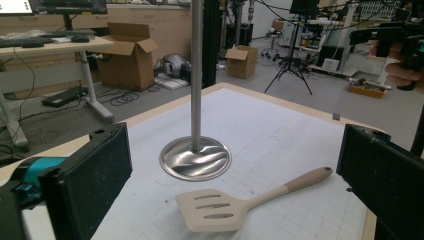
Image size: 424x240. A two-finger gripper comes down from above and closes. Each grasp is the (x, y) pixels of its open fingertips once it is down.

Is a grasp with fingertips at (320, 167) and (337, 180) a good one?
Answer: No

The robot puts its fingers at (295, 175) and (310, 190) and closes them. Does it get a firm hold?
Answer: Yes

